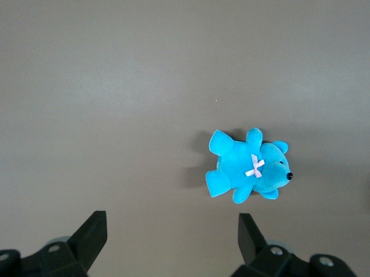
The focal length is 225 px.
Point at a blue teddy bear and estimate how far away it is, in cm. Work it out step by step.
Location: (245, 167)
Edges: (216, 167), (288, 162)
Apparent span = √((288 − 216)² + (167 − 162)²) = 72 px
Physical span ≈ 16.5 cm
Distance = focal length × physical span / apparent span = 225 × 16.5 / 72 = 51.6 cm
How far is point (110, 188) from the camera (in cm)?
57.7
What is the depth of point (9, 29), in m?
0.520
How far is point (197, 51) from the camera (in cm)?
51.2
